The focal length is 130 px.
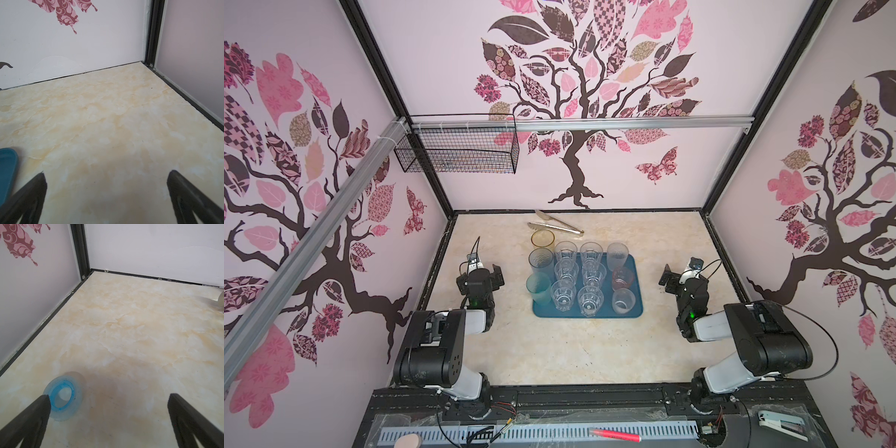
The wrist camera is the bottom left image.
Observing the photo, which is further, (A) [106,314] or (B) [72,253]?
(B) [72,253]

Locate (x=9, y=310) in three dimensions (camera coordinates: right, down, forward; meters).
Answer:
(-0.212, -0.049, 0.251)

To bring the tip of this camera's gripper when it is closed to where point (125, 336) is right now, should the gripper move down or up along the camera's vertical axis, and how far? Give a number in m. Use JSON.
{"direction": "up", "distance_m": 0.046}

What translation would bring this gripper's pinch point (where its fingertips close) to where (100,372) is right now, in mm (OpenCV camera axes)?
(-14, 7, 103)

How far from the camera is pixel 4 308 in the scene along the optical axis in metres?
0.242

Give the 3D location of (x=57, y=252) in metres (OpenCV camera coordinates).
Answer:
(-0.149, -0.216, 0.331)

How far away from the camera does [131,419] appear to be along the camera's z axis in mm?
163

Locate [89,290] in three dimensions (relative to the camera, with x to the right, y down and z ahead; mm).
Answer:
(-63, -118, 341)

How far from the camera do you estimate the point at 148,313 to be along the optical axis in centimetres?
28.0

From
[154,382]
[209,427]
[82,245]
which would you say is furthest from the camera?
[82,245]

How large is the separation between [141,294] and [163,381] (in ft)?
0.699

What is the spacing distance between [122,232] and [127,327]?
0.280 m

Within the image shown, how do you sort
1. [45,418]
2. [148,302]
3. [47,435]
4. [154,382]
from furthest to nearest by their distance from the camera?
[148,302] → [154,382] → [47,435] → [45,418]

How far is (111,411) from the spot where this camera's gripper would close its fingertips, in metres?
0.085

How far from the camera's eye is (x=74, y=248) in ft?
1.280

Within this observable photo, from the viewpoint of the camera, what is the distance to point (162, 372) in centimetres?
19.9

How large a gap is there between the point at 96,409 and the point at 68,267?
1.262 feet

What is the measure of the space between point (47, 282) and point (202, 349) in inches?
14.83

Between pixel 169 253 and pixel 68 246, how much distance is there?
296 millimetres

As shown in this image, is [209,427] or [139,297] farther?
[139,297]

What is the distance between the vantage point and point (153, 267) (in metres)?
0.390

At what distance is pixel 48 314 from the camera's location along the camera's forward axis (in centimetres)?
35.1

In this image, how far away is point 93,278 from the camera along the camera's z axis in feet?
1.249

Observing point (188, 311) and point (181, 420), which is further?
point (188, 311)

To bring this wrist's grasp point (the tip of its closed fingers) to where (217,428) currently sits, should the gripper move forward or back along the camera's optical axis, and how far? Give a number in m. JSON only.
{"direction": "back", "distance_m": 0.029}

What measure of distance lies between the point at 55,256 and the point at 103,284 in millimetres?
146

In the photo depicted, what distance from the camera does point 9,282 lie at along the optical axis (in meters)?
0.239
